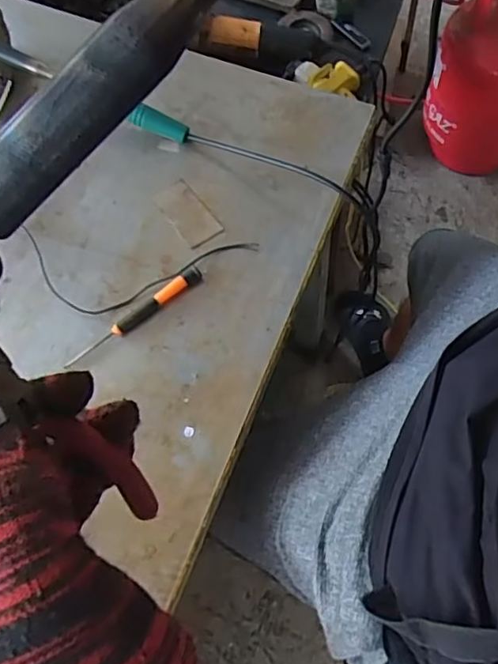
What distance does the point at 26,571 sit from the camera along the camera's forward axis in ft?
0.655

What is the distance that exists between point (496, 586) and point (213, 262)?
0.378m

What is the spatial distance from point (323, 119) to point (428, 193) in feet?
2.971

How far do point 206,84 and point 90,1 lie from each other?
116.4 centimetres

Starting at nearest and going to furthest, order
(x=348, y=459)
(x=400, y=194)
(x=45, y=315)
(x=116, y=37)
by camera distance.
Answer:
(x=116, y=37)
(x=348, y=459)
(x=45, y=315)
(x=400, y=194)

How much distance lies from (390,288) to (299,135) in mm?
795

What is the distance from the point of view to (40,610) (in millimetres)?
195

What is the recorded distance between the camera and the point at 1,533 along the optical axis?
20.2cm

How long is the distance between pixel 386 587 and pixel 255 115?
0.502 meters

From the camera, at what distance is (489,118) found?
126.7 centimetres

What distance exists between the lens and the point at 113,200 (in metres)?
0.632

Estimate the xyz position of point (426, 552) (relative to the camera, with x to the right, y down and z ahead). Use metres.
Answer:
(0.131, 0.159, 0.433)

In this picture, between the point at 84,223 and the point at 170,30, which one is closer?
the point at 170,30

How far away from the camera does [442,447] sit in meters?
0.447

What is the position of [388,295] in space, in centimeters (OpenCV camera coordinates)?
(33.6, -8.9, 135.4)

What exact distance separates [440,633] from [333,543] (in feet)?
0.379

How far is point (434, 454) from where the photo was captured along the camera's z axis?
45.6 cm

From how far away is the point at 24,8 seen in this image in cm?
72.2

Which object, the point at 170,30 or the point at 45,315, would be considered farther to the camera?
the point at 45,315

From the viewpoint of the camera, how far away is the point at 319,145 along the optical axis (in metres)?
0.645

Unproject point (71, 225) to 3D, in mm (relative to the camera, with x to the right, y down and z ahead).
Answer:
(-176, -112, 622)

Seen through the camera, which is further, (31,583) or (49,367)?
(49,367)

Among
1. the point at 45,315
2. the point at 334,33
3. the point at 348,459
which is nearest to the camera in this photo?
the point at 348,459
